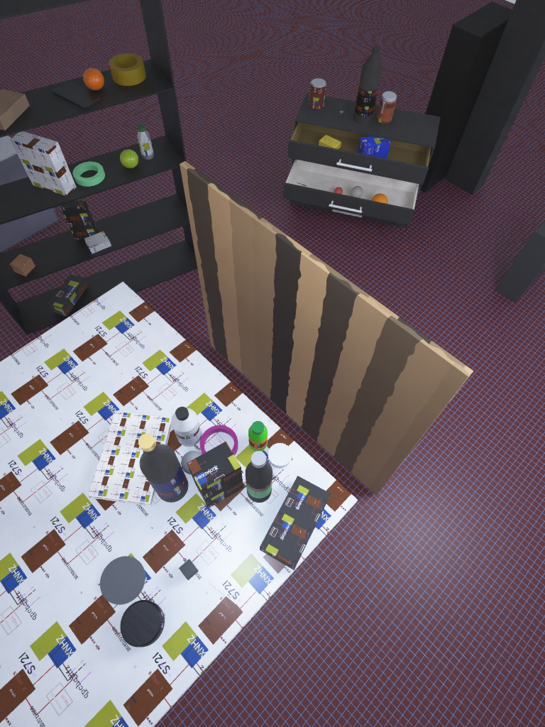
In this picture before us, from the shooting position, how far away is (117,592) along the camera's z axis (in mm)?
1022

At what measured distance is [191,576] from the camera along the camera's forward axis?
3.397ft

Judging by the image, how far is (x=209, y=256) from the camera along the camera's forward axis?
1582 mm

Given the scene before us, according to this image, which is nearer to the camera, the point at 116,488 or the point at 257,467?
the point at 257,467

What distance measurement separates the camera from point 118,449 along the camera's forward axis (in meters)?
1.171

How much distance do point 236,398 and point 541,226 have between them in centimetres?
160.9

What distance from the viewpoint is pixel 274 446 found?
117.9 cm

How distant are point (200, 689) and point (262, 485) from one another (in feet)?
3.093

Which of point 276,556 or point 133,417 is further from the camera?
point 133,417

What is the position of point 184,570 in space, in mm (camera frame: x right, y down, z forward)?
(-191, 447, 1024)

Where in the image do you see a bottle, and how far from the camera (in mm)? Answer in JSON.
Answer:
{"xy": [257, 436], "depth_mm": 1123}

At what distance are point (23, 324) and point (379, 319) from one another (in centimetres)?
174.9

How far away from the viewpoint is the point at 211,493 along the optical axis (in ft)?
3.423

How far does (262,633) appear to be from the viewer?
1.588 metres

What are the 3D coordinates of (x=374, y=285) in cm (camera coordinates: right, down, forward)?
(50.7, -38.7, 235.9)

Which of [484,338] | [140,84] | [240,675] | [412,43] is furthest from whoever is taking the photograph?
[412,43]

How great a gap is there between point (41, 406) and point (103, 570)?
462 mm

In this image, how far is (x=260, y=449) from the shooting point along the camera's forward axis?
3.887 feet
